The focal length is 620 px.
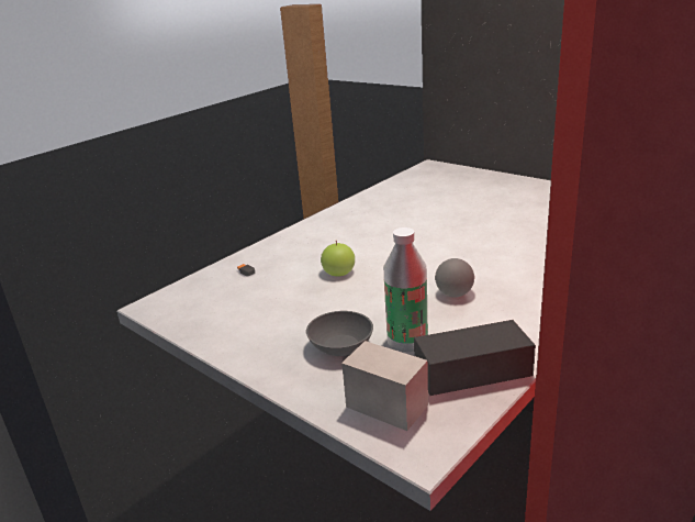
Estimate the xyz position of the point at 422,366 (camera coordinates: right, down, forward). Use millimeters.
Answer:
(94, 134, 792)

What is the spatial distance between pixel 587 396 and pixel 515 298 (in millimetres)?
487

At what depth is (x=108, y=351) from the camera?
232.3cm

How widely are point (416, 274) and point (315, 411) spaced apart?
238mm

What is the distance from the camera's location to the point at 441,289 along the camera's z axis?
1060mm

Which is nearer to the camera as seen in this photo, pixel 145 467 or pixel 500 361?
pixel 500 361

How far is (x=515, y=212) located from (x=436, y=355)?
2.099ft

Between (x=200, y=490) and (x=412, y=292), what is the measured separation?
1088 mm

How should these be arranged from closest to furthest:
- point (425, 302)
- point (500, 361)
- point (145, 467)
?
point (500, 361)
point (425, 302)
point (145, 467)

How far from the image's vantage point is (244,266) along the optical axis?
1217mm

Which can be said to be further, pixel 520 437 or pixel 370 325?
pixel 520 437

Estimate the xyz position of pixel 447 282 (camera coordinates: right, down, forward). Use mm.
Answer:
(167, 37, 1045)

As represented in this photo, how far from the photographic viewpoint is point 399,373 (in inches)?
30.81

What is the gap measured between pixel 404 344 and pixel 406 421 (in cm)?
17.3

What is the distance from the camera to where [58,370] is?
7.313 feet

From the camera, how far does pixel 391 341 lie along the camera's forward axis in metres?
0.95

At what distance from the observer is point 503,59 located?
4.924 ft

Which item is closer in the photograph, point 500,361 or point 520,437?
point 500,361

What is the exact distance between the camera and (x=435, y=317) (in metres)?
1.03

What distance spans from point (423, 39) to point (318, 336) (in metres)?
0.98

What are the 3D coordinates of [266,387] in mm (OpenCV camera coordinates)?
(-117, 182, 892)

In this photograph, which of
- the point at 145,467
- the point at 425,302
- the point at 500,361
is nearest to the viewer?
the point at 500,361

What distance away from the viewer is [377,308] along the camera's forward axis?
106.5 centimetres
